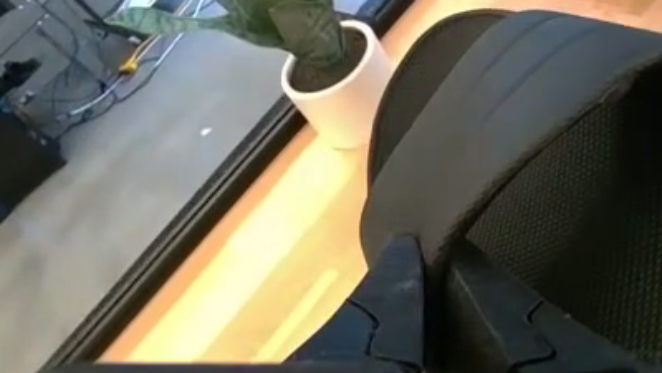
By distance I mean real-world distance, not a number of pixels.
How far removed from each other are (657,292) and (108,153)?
2.75m

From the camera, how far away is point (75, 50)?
2.96 m

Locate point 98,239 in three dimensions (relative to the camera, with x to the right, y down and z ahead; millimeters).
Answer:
(-938, 213, 2235)

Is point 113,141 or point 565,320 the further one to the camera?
point 113,141

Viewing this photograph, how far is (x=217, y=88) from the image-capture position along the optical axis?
2.46 meters

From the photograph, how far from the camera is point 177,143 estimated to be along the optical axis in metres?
2.36

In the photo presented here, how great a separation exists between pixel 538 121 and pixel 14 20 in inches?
127.38

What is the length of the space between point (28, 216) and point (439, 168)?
2.93 m

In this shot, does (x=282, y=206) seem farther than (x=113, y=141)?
No

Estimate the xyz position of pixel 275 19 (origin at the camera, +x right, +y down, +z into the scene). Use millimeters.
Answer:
(-39, -120, 383)

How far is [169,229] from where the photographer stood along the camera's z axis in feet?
1.75

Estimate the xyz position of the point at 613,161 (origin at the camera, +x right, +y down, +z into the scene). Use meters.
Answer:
(0.073, -0.006, 0.134)

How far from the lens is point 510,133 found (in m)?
0.10

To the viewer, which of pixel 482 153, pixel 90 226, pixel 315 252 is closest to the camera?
pixel 482 153

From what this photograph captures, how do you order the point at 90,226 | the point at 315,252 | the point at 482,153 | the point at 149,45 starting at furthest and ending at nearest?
the point at 149,45, the point at 90,226, the point at 315,252, the point at 482,153

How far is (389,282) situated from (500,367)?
2.7 centimetres

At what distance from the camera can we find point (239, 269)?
0.48 meters

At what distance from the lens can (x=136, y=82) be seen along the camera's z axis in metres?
2.90

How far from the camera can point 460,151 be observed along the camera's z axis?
107mm

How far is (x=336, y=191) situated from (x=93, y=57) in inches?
118.40

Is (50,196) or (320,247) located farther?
(50,196)

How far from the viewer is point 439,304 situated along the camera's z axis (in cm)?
8.7

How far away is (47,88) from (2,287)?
3.858 feet
